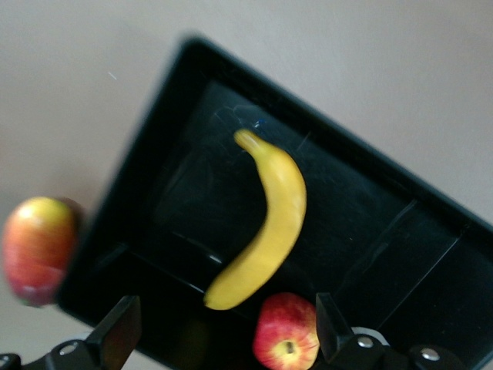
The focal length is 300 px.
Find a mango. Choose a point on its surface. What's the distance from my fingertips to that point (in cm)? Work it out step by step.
Where the fingertips would meet: pixel (230, 301), depth ≈ 16.4 cm
Mango: pixel (35, 246), depth ≈ 28.8 cm
Ahead = object depth - fingertip depth = 28.8 - 16.4 = 12.4 cm
Right of the fingertips ≈ -19.8 cm
Down from the fingertips ≈ -0.6 cm
Total distance = √(ahead² + right² + down²) = √(12.4² + (-19.8)² + (-0.6)²) = 23.4 cm
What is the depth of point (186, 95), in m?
0.248
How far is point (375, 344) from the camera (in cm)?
10.2
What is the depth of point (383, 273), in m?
0.325
